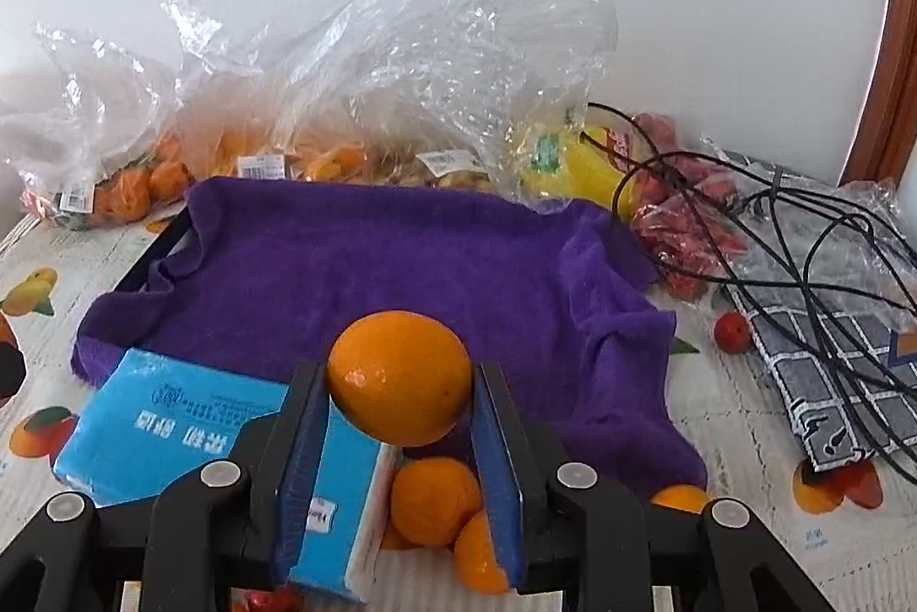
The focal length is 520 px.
The real-world width of the smooth orange at [399, 373] is close to 3.2 centimeters.
Looking at the smaller orange at [474, 556] and the smooth orange at [399, 373], the one further back is the smaller orange.
The distance from the smaller orange at [474, 556] to the small red fruit at [268, 606] is 9.3 centimeters.
